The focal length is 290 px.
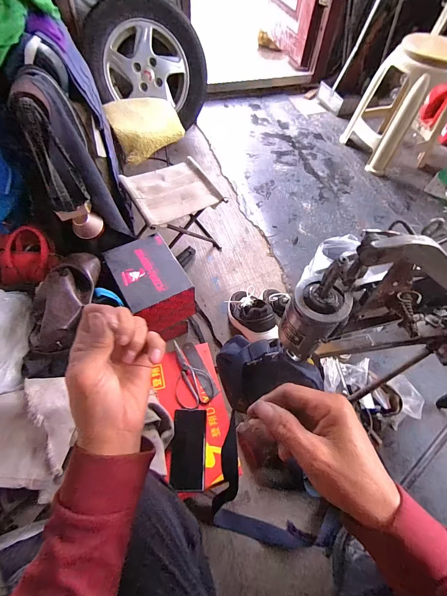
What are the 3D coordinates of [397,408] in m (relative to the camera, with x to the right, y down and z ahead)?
(0.422, 0.268, 0.698)

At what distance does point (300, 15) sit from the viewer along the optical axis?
1.507 metres

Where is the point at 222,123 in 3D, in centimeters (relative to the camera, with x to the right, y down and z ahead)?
(-0.3, -88.4, 145.2)

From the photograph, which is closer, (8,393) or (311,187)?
(8,393)

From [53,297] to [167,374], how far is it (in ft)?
0.983

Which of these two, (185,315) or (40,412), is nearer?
(40,412)

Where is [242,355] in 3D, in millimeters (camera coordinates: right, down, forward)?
(30, 91, 453)

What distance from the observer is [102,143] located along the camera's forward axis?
0.737 m

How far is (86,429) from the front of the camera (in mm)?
243

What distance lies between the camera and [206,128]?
4.645 ft

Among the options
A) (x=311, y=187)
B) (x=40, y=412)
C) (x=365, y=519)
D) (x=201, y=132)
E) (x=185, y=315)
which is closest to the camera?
(x=365, y=519)

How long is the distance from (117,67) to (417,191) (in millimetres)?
1338

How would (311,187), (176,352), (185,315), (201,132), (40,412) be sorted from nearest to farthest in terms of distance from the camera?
1. (40,412)
2. (176,352)
3. (185,315)
4. (311,187)
5. (201,132)

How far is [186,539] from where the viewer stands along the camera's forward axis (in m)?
0.367

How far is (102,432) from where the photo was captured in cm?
25.0

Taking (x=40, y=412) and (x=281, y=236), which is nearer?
(x=40, y=412)

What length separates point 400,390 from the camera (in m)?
0.779

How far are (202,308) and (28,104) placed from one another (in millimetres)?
624

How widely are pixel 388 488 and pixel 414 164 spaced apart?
157.5 cm

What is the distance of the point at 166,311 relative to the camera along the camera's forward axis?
0.721m

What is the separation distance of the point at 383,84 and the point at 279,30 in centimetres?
69.1

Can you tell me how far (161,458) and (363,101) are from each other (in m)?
1.554

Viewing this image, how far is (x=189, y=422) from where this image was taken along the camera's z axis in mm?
708
